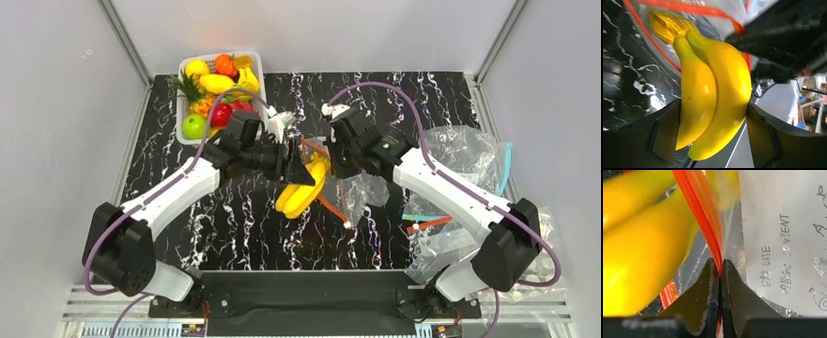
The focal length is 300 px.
From the viewpoint of this photo, the bananas at pixel <607, 246> is 130 mm away.
When pixel <605, 249> and pixel <650, 312> are compared by camera distance, the farther is pixel <650, 312>.
The distance from the camera to pixel <689, 281> is 341 mm.
Out of pixel <613, 273> and pixel <774, 312>, closest to the camera is pixel <774, 312>.
The camera sees pixel <651, 235> at a depth of 133 mm.
Seen from the camera, pixel <706, 271> lies at a depth of 123 mm.
